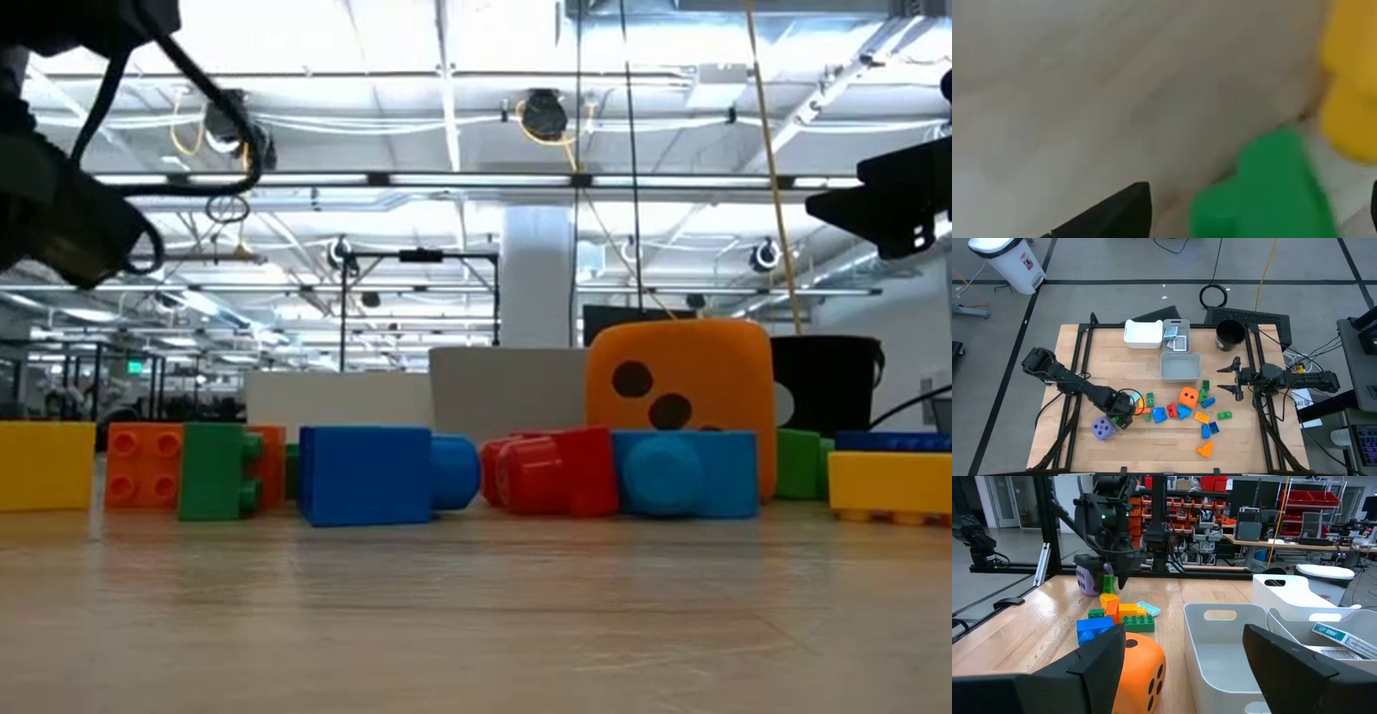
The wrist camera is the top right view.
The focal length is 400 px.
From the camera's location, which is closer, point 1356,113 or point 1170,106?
point 1356,113

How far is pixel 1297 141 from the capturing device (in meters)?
0.12

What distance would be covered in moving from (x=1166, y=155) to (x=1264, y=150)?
0.04m

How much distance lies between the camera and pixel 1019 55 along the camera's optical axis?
13.5cm

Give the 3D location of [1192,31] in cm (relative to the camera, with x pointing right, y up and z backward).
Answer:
(0.9, 2.7, -12.6)

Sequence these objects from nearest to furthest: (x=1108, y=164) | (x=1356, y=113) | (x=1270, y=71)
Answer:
1. (x=1356, y=113)
2. (x=1270, y=71)
3. (x=1108, y=164)

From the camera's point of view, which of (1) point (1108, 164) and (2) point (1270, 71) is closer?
(2) point (1270, 71)

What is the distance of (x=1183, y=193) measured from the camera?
0.505ft

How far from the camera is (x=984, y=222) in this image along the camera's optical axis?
16.7cm

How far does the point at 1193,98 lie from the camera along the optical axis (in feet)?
0.45

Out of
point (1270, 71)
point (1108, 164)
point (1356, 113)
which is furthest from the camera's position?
point (1108, 164)

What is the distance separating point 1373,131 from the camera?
106 millimetres

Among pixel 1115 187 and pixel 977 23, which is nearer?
pixel 977 23

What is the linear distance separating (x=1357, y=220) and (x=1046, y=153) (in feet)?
0.40

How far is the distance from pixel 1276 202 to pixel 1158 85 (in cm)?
5.4

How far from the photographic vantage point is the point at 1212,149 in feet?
0.47

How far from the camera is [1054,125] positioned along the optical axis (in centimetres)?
14.5

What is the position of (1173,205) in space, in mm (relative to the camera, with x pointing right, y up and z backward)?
(4, -33, -156)

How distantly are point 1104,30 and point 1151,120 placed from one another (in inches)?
1.33

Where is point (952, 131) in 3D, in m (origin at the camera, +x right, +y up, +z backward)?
(-0.072, -0.005, -0.149)

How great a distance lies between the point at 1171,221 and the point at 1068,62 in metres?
0.07

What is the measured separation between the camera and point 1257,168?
0.396 feet

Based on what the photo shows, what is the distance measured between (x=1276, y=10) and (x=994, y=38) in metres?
0.09
